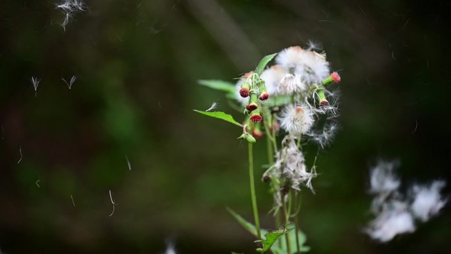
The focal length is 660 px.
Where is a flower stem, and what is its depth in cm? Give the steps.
Position in the image: (253, 192)
Edge pixels: (248, 142), (259, 239)
Apparent size = sqrt((259 - 248)^2 + (239 - 142)^2) = 98 px
Physical size: about 5.3 cm
Distance = focal length * physical size / apparent size = 660 * 5.3 / 98 = 35.7 cm
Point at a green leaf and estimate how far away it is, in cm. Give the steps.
Position in the image: (220, 116)
Edge pixels: (193, 109), (242, 125)
Apparent size = sqrt((242 - 193)^2 + (125 - 109)^2) = 52 px
Physical size: about 2.6 cm
Distance = focal length * physical size / apparent size = 660 * 2.6 / 52 = 33.0 cm
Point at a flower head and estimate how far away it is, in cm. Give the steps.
Position in the image: (291, 165)
Edge pixels: (282, 141), (312, 190)
Apparent size = sqrt((312 - 282)^2 + (190 - 141)^2) = 57 px
Physical size: about 3.2 cm
Distance = focal length * physical size / apparent size = 660 * 3.2 / 57 = 37.1 cm
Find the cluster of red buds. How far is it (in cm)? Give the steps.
Position in the image: (254, 95)
Edge pixels: (252, 73), (256, 122)
Apparent size = sqrt((256 - 252)^2 + (122 - 73)^2) = 49 px
Physical size: about 2.4 cm
Distance = focal length * physical size / apparent size = 660 * 2.4 / 49 = 32.3 cm
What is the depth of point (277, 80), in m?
0.373
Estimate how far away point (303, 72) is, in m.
0.376
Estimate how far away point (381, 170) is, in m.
0.479
